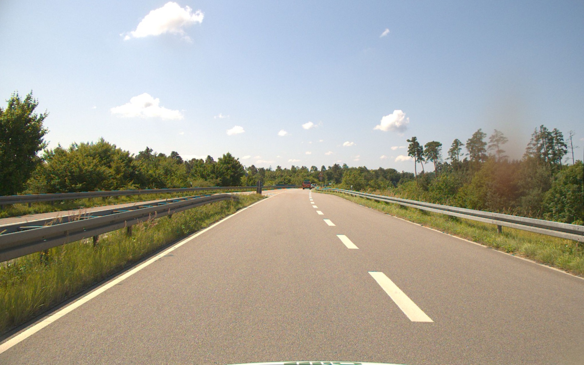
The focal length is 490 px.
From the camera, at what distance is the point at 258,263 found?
363 inches

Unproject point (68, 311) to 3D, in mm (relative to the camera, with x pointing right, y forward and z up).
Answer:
(-2636, 5672, -1454)

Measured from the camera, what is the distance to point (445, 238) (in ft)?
46.6

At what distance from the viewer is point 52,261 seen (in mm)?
7143

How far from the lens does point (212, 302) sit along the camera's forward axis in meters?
6.17

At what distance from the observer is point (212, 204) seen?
2292 cm

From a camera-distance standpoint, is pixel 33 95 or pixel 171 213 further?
pixel 33 95

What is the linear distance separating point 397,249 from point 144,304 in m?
6.80

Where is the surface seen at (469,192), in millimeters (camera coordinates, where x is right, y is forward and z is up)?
(25450, 72321, -1860)

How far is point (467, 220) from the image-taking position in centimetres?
1636

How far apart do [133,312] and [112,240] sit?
18.0 ft

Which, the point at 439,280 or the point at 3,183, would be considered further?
the point at 3,183

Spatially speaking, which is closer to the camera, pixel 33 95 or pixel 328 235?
pixel 328 235

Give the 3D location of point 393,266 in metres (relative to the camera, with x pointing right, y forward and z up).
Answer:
(1.78, 9.01, -1.53)

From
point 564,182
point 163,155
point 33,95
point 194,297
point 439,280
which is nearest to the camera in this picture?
point 194,297

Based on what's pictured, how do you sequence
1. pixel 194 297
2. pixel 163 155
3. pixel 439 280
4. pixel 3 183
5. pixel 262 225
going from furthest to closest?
pixel 163 155 > pixel 3 183 > pixel 262 225 > pixel 439 280 > pixel 194 297

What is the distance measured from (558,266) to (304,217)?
12596 millimetres

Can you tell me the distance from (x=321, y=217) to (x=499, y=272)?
1268 centimetres

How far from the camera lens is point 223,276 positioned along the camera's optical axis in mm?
7852

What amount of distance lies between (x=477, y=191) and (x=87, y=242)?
2473 inches

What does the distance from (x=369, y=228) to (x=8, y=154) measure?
18079mm

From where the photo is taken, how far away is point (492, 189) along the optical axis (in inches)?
2257

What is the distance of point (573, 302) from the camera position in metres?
6.55
